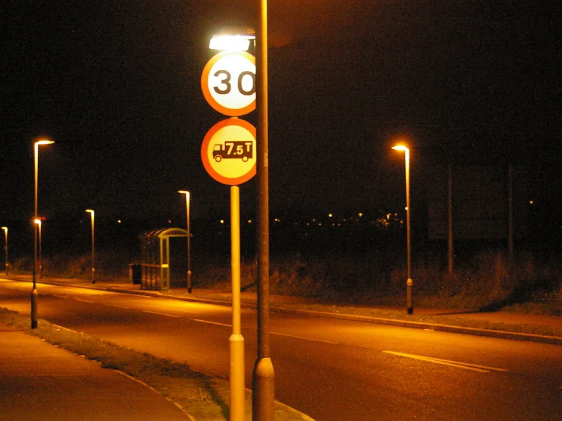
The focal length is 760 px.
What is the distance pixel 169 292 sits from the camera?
4192 centimetres

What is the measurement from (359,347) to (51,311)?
55.3 ft

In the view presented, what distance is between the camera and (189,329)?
72.6ft

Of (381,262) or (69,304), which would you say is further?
(381,262)

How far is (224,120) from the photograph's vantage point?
8.18 m

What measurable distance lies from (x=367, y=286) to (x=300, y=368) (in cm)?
2491

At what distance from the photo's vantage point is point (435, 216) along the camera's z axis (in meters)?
29.0

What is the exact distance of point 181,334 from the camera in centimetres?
2081

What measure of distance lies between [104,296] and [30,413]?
1321 inches

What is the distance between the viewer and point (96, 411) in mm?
9208

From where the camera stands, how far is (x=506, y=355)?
51.7ft

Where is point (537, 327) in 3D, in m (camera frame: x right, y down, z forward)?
(6.87, 3.13, 20.47)

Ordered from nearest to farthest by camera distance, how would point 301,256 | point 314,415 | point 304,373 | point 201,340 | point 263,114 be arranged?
point 263,114
point 314,415
point 304,373
point 201,340
point 301,256

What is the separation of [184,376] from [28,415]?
3929 mm

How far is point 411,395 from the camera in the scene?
11344 millimetres

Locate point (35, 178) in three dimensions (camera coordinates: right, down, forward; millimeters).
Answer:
(-7767, -1029, 23817)

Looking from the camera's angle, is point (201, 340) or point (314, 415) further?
point (201, 340)

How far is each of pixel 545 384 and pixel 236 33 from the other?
758 cm

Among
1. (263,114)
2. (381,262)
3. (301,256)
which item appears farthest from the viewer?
(301,256)

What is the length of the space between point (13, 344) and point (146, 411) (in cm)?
896

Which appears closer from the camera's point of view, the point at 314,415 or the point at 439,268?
the point at 314,415

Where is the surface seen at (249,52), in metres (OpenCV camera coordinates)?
(-0.35, -1.77, 8.53)

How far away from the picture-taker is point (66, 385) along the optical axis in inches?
439
